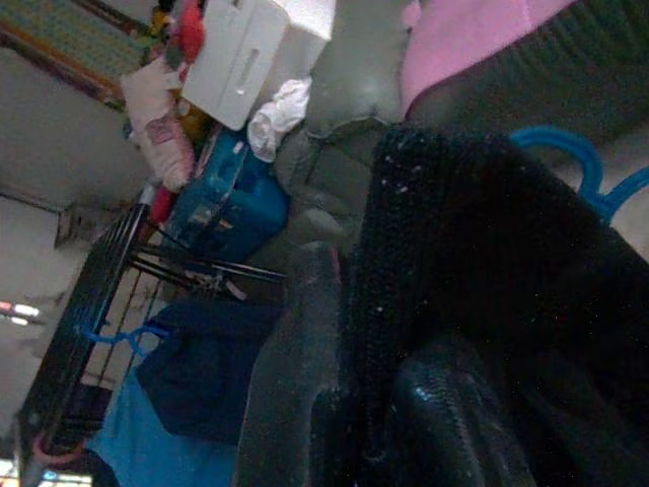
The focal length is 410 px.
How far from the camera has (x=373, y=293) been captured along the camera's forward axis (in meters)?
0.061

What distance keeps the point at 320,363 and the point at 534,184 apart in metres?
0.050

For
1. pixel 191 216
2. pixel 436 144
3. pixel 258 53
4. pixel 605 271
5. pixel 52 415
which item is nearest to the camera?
pixel 436 144

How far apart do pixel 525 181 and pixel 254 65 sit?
1058 millimetres

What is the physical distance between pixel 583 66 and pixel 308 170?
62.3 cm

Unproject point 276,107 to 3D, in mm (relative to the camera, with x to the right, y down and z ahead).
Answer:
(-124, -328, 982)

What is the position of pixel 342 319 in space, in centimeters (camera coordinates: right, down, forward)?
(0.2, 1.2, 6.6)

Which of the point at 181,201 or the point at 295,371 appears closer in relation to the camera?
the point at 295,371

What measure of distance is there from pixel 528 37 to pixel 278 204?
0.744 meters

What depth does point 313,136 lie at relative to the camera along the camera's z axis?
953 mm

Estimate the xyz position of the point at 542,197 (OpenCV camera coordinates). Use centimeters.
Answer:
(4.0, -0.9, 7.6)

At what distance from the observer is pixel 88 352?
677mm

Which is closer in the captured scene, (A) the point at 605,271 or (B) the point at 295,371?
(B) the point at 295,371

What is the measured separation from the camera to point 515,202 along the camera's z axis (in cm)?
7.4

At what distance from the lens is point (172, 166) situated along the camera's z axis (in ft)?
4.222

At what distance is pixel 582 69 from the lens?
2.251ft

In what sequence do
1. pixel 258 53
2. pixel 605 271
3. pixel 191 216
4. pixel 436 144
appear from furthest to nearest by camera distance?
1. pixel 191 216
2. pixel 258 53
3. pixel 605 271
4. pixel 436 144

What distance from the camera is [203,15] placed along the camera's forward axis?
0.990 metres

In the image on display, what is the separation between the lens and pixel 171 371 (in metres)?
0.654

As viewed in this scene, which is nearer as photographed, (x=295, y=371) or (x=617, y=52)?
(x=295, y=371)

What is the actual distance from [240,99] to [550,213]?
1100 millimetres

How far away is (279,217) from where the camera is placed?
118.8 cm

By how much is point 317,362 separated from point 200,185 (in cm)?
112.2
